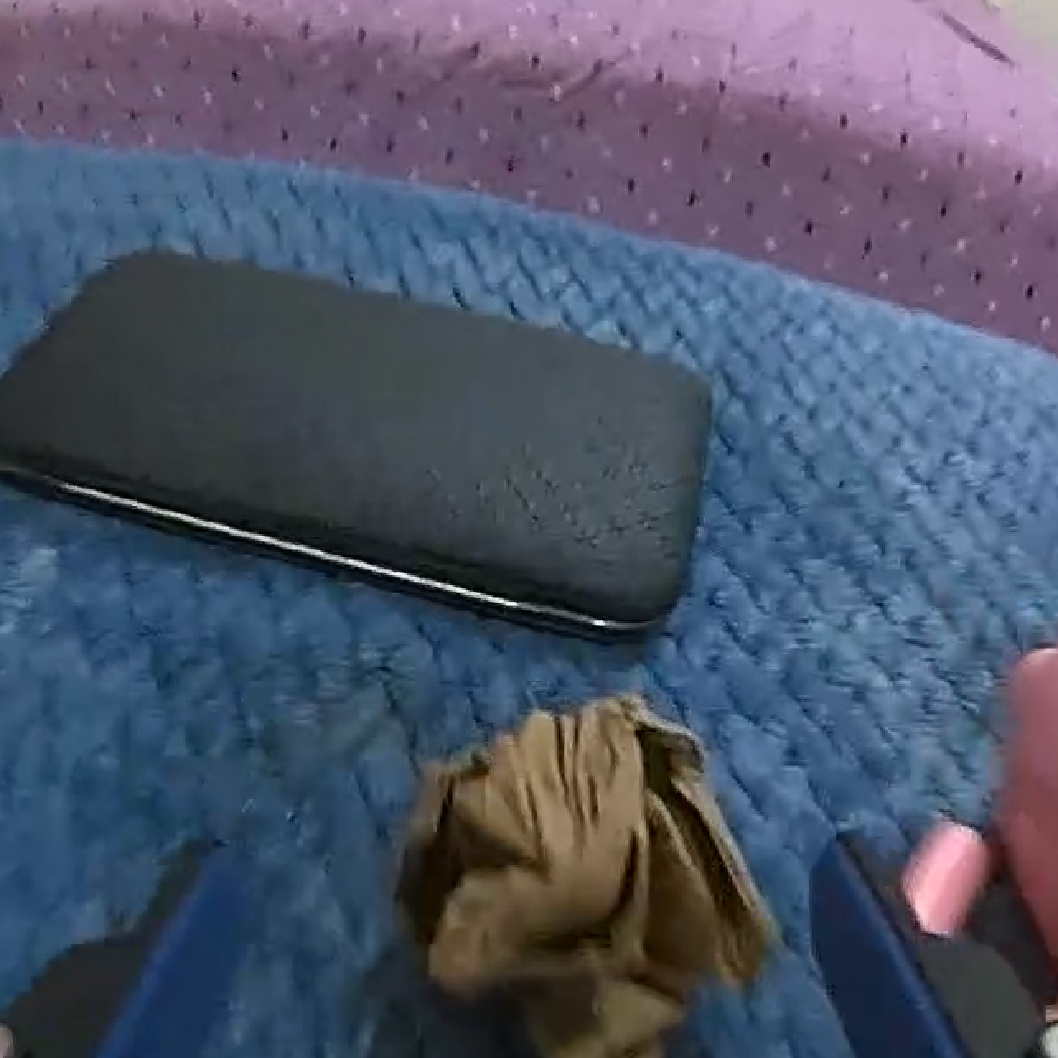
**If we keep only the pixel columns to the right of the black phone's center, is the crumpled brown wrapper's center kept?
A: no B: yes**
B: yes

**If the crumpled brown wrapper and the black phone swapped places, on which side of the black phone would the crumpled brown wrapper then be in the image, right or left?
A: right B: left**
B: left

**Someone ordered these by distance from the lens, farthest first: the crumpled brown wrapper, then the black phone. Is that wrong or correct?
A: correct B: wrong**
B: wrong

**Working up from the photo's lower edge, would the crumpled brown wrapper be met later than the black phone?
A: no B: yes**
A: no

